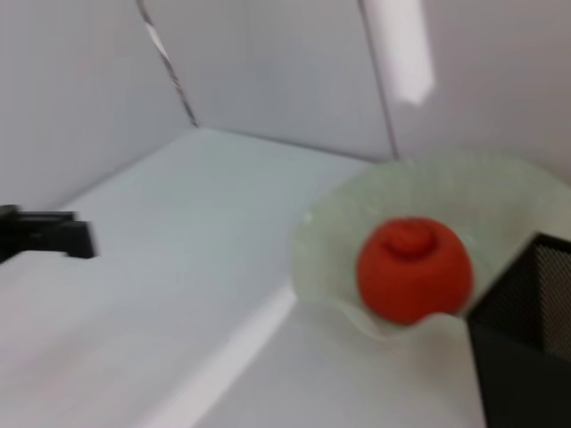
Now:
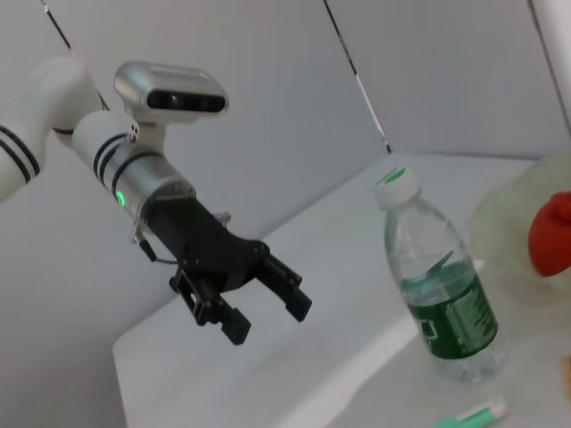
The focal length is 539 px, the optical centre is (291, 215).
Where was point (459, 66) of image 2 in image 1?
[280, 40]
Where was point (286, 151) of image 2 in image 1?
[66, 116]
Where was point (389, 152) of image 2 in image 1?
[196, 127]
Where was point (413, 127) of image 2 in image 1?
[225, 101]
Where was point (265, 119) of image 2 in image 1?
[34, 73]
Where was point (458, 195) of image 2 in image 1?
[274, 193]
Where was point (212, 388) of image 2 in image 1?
out of view
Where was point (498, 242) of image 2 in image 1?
[322, 268]
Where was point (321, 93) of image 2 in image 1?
[113, 46]
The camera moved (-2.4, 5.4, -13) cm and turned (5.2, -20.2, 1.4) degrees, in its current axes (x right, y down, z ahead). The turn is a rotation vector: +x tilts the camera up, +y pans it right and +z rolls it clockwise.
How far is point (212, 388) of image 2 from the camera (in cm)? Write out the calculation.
In image 1: out of view, so can't triangulate
Depth by eye ≈ 60.4 cm
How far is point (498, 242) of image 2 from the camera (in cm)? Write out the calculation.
In image 1: (322, 268)
Lens distortion: small
Without the rotation = (322, 268) rotated by (-5.2, 20.2, -1.4) degrees = (529, 322)
Disparity in y = 322 - 242 = 80 px
Pixels from centre = 322 - 215 = 107 px
Depth = (focal length × move down - pixels from centre × move ahead) / disparity = (539 × 5.4 - 107 × (-13)) / 80 = (2910.6 - (-1391)) / 80 = 4301.6 / 80 = 53.8 cm
